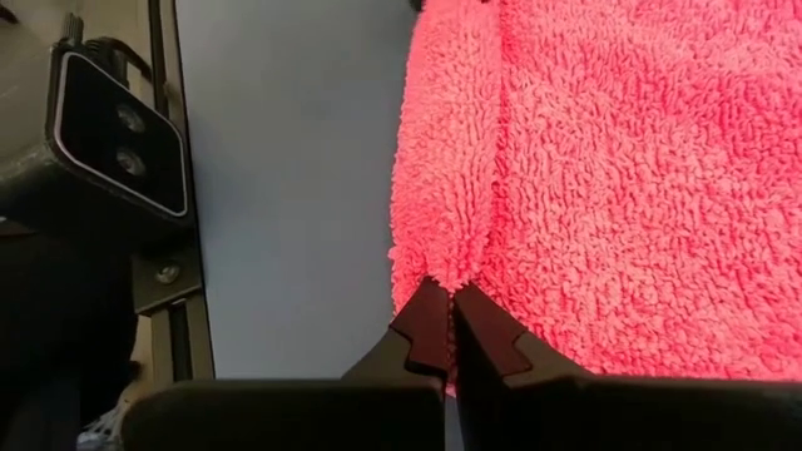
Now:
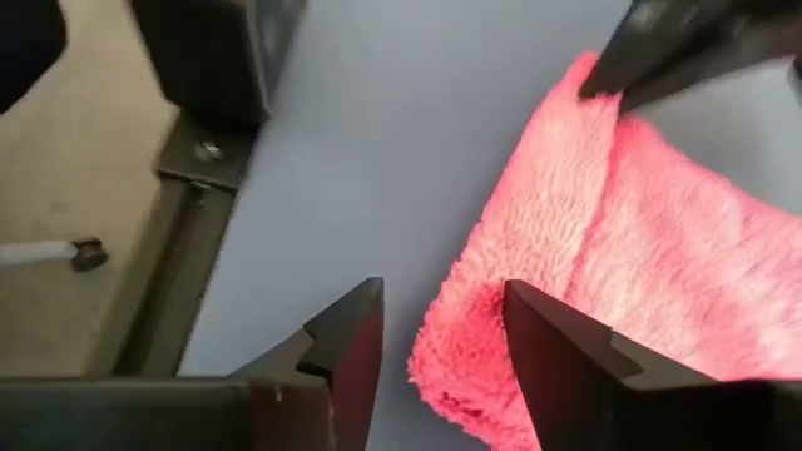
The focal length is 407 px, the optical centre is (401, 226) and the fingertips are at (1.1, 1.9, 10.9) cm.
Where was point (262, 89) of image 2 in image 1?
[158, 202]
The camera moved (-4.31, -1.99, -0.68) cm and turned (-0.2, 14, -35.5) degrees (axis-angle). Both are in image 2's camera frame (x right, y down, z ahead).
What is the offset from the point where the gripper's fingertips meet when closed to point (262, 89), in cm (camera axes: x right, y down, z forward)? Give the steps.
Match in image 1: (158, 202)
Lens distortion: small
Corrected for the turn = (158, 202) rotated by (0.2, -14, 35.5) degrees = (80, -1)
Shift in x = 80 - 262 = -182 px
Pixels from centre = 80 - 401 = -321 px
Depth = (focal length * move right - pixels from centre * move ahead) / shift = (407 * (-4.31) - (-321) * (-0.68)) / (-182) = (-1754.17 - 218.28) / (-182) = -1972.45 / (-182) = 10.8 cm
Right of the camera = (x - centre x) * depth / focal length = (262 - 401) * 10.8 / 407 = -3.7 cm
Down from the camera = (y - centre y) * depth / focal length = (89 - 226) * 10.8 / 407 = -3.6 cm
From the fingertips = (right, down, depth) - fingertips = (-3.7, -3.6, 10.8) - (1.1, 1.9, 10.9) = (-4.8, -5.5, -0.1) cm
Between the fingers? no
